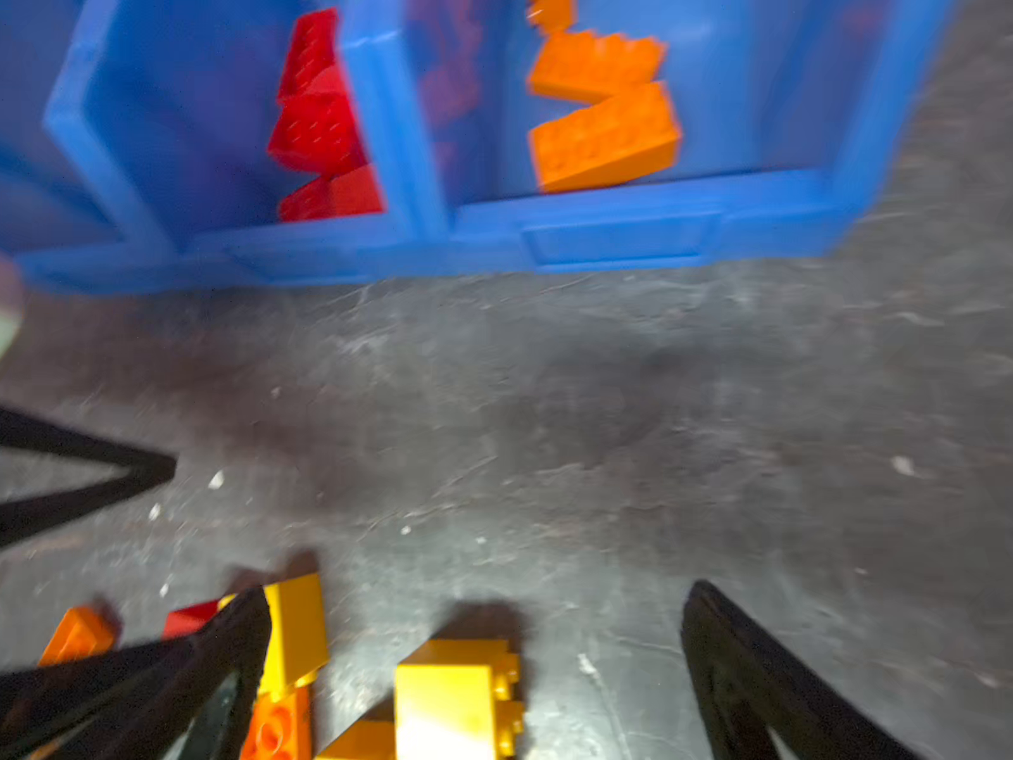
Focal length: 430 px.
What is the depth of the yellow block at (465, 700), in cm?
16.5
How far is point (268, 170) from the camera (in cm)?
27.3
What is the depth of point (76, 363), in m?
0.319
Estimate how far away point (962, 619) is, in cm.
14.4
